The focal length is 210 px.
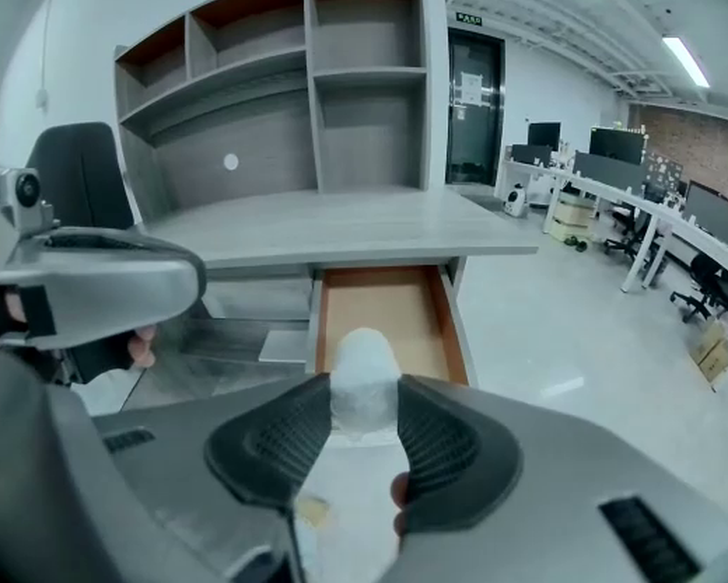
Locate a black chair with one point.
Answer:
(70,167)

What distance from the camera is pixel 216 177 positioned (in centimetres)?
54.4

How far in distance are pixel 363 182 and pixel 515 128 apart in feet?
11.787

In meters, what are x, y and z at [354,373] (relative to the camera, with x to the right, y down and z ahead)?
(-0.005, 0.043, 0.106)

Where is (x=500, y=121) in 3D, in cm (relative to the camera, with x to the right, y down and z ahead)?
(208.1, -255.2, 225.1)

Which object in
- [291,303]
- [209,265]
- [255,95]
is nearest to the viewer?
[209,265]

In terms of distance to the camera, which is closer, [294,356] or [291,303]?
[294,356]

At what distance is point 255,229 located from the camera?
0.298 m

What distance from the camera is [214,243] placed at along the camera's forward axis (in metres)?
0.264

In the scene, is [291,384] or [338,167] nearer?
[291,384]

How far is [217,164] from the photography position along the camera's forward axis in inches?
20.45

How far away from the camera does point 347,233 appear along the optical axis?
10.10 inches

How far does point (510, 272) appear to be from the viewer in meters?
1.436

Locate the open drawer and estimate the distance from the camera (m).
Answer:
(377, 314), 0.332 m

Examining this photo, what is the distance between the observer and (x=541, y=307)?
1.113 m

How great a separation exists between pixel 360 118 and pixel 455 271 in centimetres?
49.6

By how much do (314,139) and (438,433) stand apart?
0.533m

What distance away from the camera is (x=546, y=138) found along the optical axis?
1.677 metres

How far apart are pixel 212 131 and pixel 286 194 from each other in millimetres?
331
